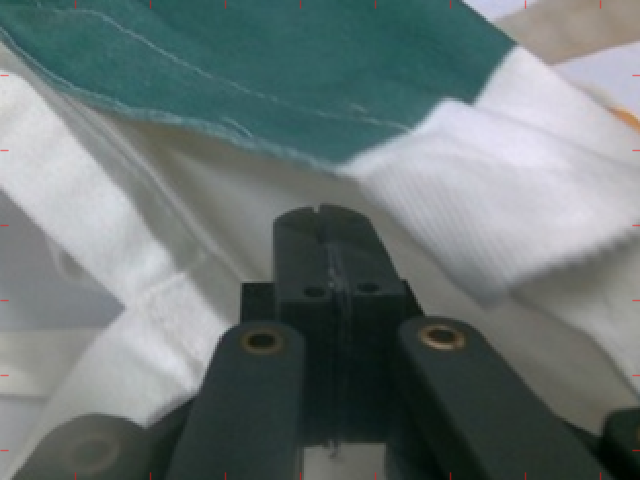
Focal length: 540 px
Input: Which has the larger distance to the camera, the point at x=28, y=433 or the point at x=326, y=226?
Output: The point at x=28, y=433
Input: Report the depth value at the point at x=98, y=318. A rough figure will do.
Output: Around 207 millimetres
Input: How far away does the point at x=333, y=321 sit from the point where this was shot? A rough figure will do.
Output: Around 82 millimetres
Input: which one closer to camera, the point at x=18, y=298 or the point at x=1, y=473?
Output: The point at x=1, y=473
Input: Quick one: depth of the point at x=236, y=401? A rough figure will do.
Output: Around 60 millimetres
